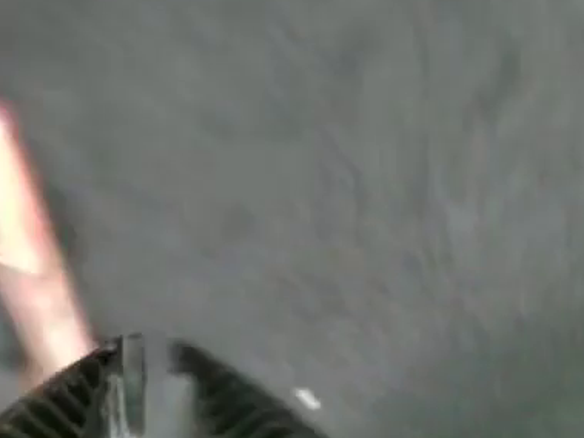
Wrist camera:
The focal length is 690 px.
Q1. Depth reading at the surface at x=80, y=114 (m)? Just the number.
A1. 0.117

Q2. Who is nearer to the camera, the surface at x=406, y=47 or the surface at x=438, y=295?
A2. surface at x=406, y=47

Q3. The surface at x=8, y=312 and the surface at x=438, y=295: distance (m)? Just the number.
A3. 0.103

Q4. Compare the surface at x=447, y=287 with the surface at x=62, y=161: which one is closer to the camera?
A4. surface at x=62, y=161

Q5. Estimate the distance between the camera and the surface at x=447, y=101. Measure in m. Just the number.
A5. 0.134

Q6. distance from the surface at x=406, y=47 to the surface at x=447, y=101 (m)? Just the number.
A6. 0.016

Q7. Could you estimate how far the surface at x=8, y=312 is from the camera (m)? Just the number.
A7. 0.144

